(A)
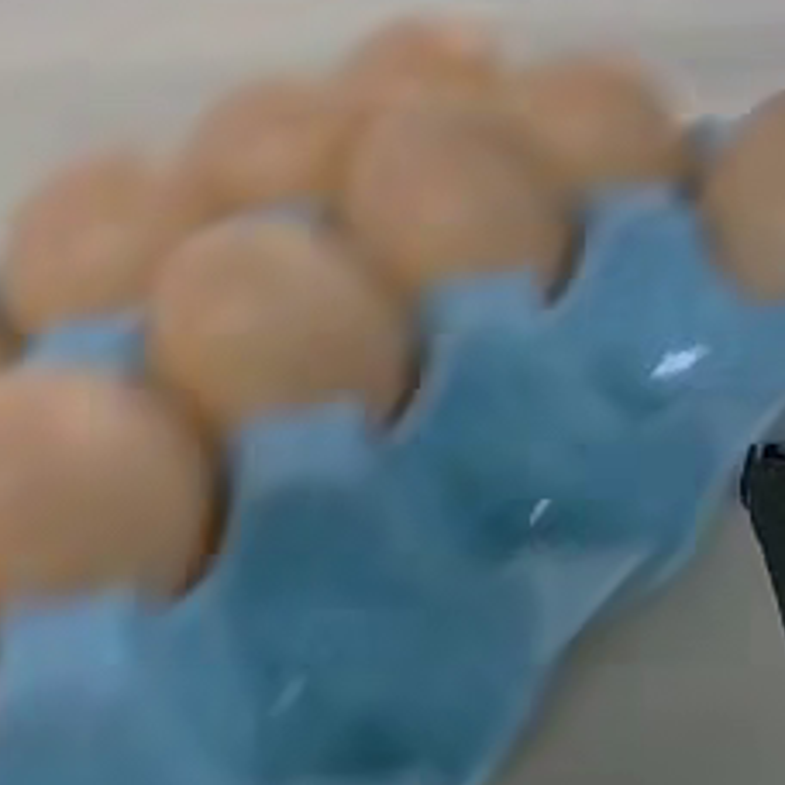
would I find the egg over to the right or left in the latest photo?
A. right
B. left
B.
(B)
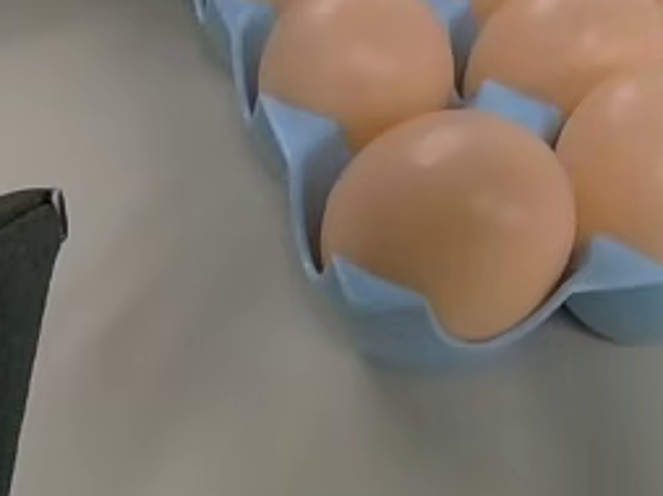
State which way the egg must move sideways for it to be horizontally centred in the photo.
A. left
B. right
A.
